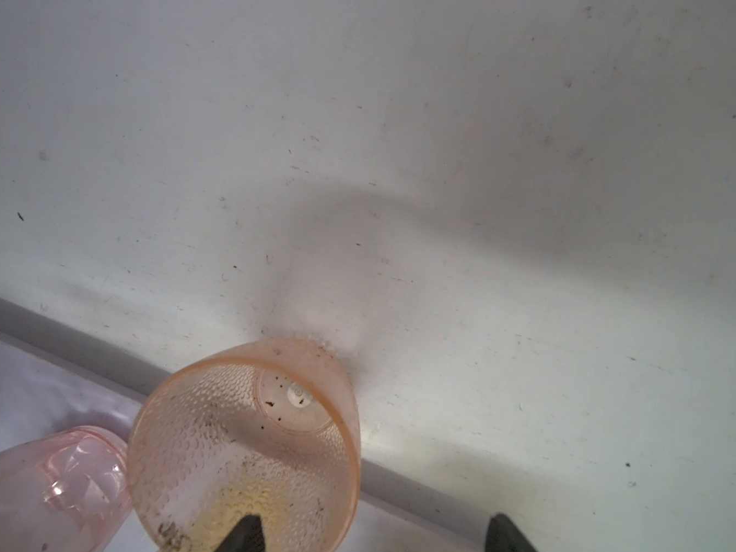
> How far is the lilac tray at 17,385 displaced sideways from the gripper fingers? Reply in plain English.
Around 0.184 metres to the left.
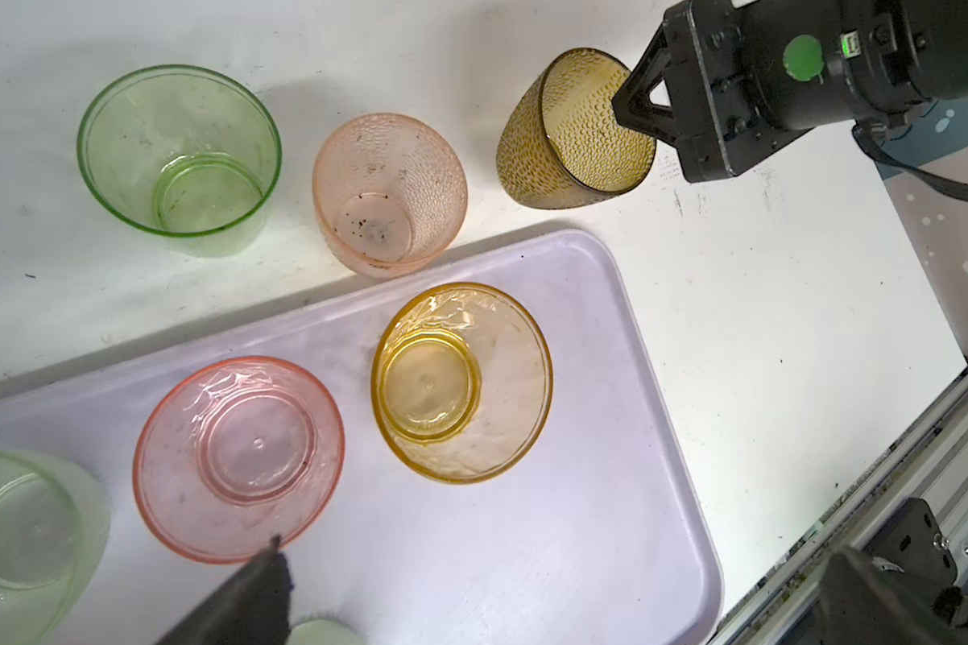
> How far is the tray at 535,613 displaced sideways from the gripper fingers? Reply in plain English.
Around 0.008 metres to the left.
